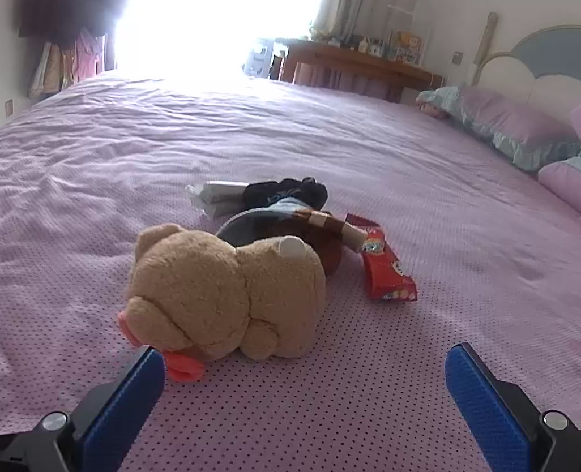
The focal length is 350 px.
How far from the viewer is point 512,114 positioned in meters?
1.092

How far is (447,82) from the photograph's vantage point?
197.5cm

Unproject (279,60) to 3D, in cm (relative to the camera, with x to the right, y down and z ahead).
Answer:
(-7.8, -110.4, 199.8)

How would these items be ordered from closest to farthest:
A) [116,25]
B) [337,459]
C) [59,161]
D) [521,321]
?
1. [337,459]
2. [521,321]
3. [59,161]
4. [116,25]

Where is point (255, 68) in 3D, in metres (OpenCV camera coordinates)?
(-0.230, -1.075, 2.042)

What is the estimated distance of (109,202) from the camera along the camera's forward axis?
1.051ft

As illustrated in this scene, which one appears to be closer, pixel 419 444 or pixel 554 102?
pixel 419 444

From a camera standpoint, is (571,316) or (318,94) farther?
(318,94)

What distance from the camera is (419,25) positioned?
2.170 meters

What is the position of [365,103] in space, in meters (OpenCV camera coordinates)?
(0.308, -0.557, 1.358)

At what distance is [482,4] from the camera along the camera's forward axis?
61.36 inches

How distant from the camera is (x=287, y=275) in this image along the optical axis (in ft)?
0.649

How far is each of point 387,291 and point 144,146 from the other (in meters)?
0.409

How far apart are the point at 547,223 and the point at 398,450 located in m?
0.686

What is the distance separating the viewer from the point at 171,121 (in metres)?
0.617

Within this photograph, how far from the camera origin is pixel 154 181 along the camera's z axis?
377 mm

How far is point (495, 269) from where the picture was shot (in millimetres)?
366

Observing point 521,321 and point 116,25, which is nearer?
point 521,321

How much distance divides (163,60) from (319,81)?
120.6 cm

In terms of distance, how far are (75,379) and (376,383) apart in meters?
0.186

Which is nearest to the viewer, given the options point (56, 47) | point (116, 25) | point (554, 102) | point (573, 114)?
point (573, 114)

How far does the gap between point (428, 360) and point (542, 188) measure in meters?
1.003

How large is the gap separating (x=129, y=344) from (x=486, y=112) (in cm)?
144.7
